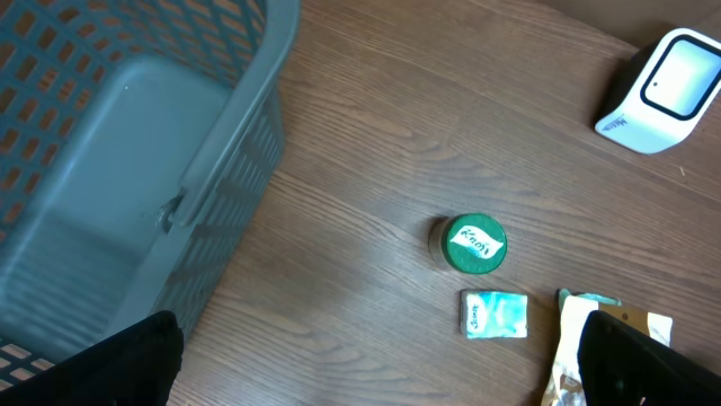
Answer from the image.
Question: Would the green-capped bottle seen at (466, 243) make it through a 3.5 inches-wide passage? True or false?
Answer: True

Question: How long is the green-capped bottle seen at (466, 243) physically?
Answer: 3.5 inches

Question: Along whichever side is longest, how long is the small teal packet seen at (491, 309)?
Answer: 3.0 inches

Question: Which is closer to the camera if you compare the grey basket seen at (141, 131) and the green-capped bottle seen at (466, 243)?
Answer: The green-capped bottle

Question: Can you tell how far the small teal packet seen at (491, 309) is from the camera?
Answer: 17.2 inches

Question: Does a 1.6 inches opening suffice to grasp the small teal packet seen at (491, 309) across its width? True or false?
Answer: False

